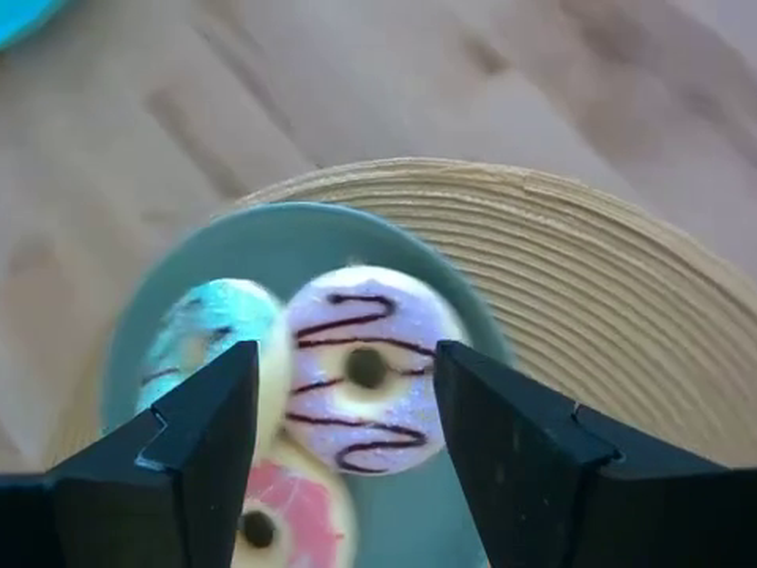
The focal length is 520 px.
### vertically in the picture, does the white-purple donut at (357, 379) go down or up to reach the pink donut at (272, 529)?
Down

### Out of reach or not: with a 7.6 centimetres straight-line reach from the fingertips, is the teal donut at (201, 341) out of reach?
Yes

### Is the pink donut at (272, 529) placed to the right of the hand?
No

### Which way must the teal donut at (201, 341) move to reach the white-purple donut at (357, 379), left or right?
Right

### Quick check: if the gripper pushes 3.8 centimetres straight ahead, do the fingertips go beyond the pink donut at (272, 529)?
No

